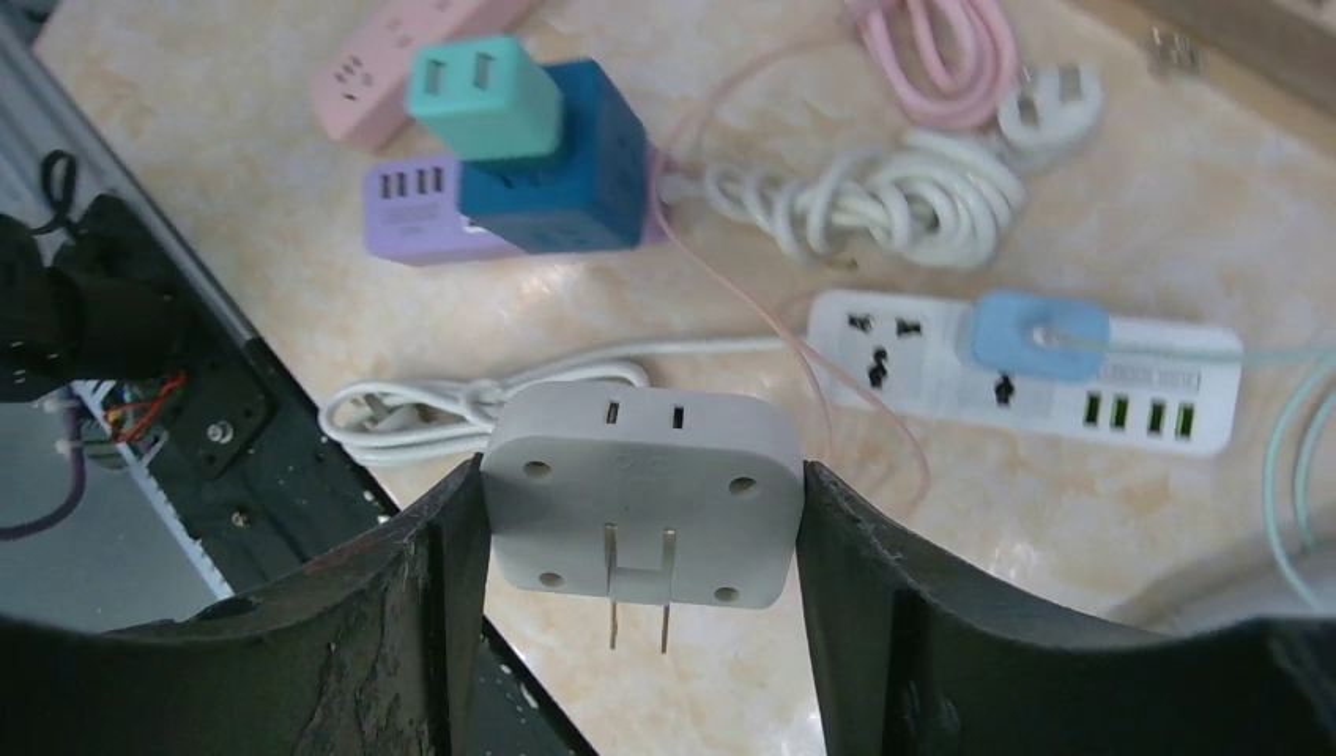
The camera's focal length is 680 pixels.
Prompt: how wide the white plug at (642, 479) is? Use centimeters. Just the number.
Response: 6.2

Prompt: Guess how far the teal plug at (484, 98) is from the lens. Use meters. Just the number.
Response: 0.214

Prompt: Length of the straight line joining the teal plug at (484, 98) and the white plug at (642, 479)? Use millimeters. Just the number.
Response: 146

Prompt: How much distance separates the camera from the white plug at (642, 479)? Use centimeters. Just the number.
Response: 13.1

